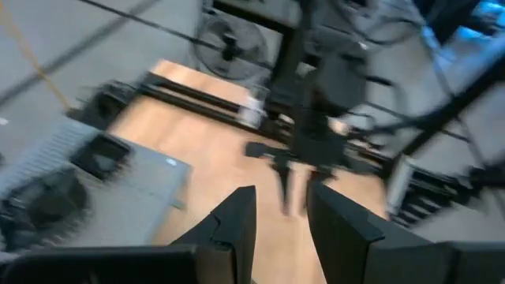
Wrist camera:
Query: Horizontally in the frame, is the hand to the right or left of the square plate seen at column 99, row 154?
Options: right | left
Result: right
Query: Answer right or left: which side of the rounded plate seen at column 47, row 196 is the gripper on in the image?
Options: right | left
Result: right
